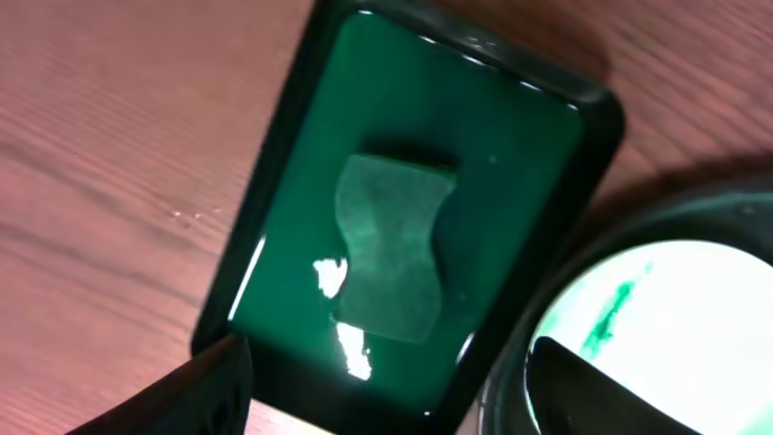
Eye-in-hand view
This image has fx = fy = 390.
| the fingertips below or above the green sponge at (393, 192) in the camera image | below |
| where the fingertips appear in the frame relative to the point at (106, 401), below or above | above |
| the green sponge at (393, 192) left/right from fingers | right 0.3 cm |
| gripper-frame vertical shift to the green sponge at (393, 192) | down 2.1 cm |
